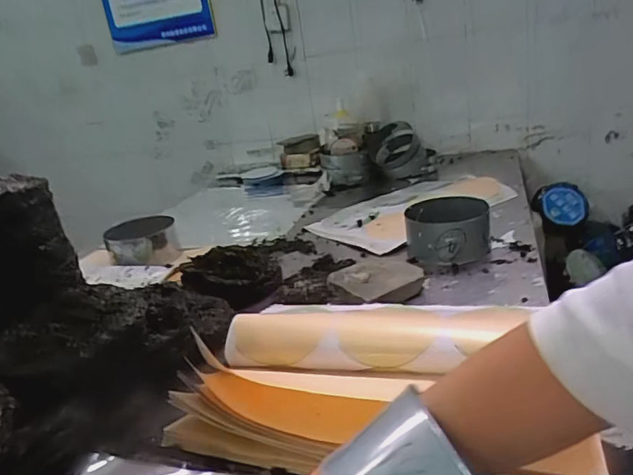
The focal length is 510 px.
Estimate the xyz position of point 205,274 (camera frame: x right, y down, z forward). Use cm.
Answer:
(-22.4, 7.5, 103.8)

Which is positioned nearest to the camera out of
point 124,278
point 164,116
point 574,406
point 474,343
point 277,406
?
point 574,406

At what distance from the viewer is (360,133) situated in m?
1.762

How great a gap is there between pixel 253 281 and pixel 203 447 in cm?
41.5

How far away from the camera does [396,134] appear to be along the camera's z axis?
1.773 metres

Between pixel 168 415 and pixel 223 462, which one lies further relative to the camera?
pixel 168 415

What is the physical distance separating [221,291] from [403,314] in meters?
0.387

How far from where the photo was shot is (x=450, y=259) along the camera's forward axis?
1.044 meters

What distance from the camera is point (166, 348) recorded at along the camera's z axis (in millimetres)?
764

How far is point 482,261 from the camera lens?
3.358ft

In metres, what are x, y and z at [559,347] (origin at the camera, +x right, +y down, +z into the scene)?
(0.151, 0.068, 0.313)

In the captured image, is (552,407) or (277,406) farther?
(277,406)

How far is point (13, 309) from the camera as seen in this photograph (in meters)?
0.751

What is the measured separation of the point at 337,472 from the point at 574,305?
20.4cm

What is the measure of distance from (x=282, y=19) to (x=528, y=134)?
1052 millimetres

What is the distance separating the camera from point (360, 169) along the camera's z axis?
68.73 inches

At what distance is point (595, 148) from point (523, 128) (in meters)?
0.248

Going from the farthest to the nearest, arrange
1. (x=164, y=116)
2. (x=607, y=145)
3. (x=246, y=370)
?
(x=164, y=116) > (x=607, y=145) > (x=246, y=370)

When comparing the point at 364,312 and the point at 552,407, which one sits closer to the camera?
the point at 552,407

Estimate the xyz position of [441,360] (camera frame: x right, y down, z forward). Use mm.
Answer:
(167, 164, 673)

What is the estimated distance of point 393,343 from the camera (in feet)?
2.353

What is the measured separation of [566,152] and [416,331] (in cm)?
130.5

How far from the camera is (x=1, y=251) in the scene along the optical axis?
74.8cm
